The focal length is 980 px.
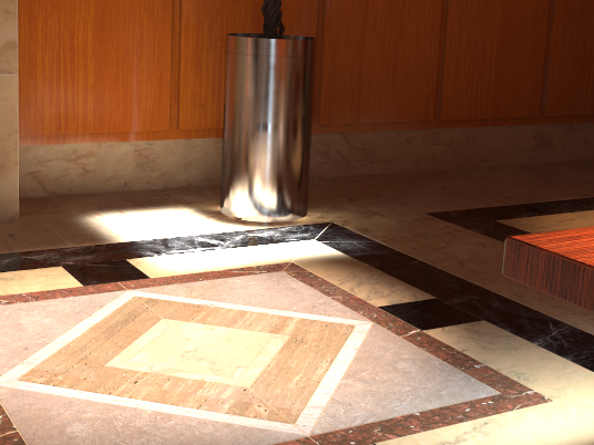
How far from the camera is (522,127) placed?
5896 mm

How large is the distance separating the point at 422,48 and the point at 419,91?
0.24 meters

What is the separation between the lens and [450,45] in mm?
5439

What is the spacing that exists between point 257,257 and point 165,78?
4.37ft

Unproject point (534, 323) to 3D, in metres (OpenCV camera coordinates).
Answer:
(0.75, 0.32, 3.11)

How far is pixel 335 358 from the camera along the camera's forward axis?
2.75m

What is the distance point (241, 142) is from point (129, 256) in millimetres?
817

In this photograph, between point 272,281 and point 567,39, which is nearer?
point 272,281

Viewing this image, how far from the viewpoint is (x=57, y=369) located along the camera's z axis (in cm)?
258

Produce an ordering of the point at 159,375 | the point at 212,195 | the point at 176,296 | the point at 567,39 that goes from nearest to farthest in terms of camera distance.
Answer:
the point at 159,375 < the point at 176,296 < the point at 212,195 < the point at 567,39

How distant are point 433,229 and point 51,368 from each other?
6.85 feet

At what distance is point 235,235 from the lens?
4.00 m

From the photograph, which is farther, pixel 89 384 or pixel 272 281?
pixel 272 281

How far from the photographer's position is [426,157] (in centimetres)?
558

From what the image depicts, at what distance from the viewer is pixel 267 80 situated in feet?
13.4

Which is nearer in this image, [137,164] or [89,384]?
[89,384]

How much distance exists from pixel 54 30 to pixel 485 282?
220cm

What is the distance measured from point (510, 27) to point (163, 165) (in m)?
2.24

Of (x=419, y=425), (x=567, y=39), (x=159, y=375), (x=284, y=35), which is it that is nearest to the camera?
(x=419, y=425)

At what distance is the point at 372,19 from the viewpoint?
5.14m

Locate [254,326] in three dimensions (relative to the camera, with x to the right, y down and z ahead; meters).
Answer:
(-0.13, 0.31, 2.97)

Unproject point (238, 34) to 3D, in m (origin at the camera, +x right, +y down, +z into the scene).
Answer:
(-0.26, -0.84, 4.35)

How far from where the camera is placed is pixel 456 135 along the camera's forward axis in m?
5.65
